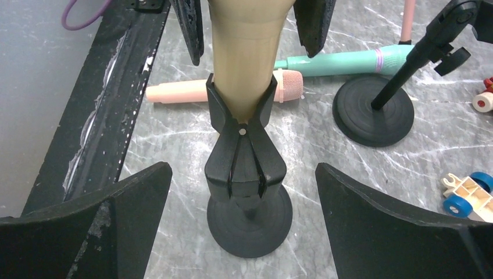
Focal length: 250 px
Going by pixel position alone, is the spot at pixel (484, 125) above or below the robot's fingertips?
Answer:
In the shot, the spot at pixel (484, 125) is above the robot's fingertips.
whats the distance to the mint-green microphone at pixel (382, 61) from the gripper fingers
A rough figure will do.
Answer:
Distance is 33 cm.
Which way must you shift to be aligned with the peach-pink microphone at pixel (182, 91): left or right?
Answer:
Left.
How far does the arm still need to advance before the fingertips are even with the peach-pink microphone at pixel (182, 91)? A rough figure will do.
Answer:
I'd say 21 cm.
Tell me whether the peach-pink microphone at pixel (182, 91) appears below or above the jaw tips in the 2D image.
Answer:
The peach-pink microphone at pixel (182, 91) appears above the jaw tips in the 2D image.
